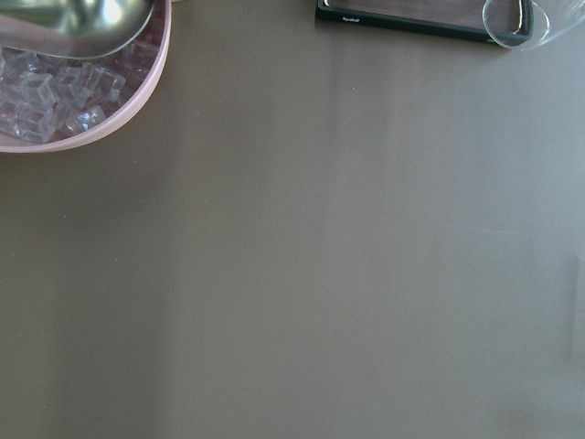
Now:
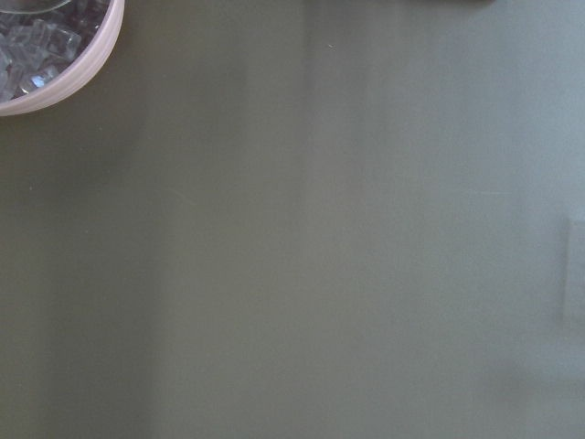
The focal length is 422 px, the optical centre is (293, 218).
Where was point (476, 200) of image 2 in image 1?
[490, 239]
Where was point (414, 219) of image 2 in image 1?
[430, 256]
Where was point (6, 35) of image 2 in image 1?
[55, 75]
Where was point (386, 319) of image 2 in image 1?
[401, 352]
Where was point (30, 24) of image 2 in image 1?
[79, 66]
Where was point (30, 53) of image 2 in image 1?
[77, 93]
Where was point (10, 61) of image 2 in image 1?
[57, 99]
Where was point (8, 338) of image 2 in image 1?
[38, 360]
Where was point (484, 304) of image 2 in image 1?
[496, 339]
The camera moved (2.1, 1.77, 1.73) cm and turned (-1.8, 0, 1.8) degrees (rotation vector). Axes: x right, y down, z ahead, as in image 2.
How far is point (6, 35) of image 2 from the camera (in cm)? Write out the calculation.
Same point in image 1: (55, 75)
Lens distortion: small
With the camera's turn undone = (55, 75) rotated by (1.8, 0, -1.8) degrees = (48, 68)
Parallax in x = 48 − 6 = 42 px
Pixels from centre = 48 − 293 = -245 px
Depth = (focal length × move right − pixels from centre × move ahead) ÷ parallax = (422 × 2.1 − (-245) × 1.73) ÷ 42 = (886.2 − (-423.85)) ÷ 42 = 1310.05 ÷ 42 = 31.2 cm
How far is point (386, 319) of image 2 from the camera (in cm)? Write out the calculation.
Same point in image 1: (401, 352)
Lens distortion: small
With the camera's turn undone = (401, 352) rotated by (1.8, 0, -1.8) degrees = (404, 334)
Parallax in x = 404 − 386 = 18 px
Pixels from centre = 404 − 293 = 111 px
Depth = (focal length × move right − pixels from centre × move ahead) ÷ parallax = (422 × 2.1 − 111 × 1.73) ÷ 18 = (886.2 − 192.03) ÷ 18 = 694.17 ÷ 18 = 38.6 cm
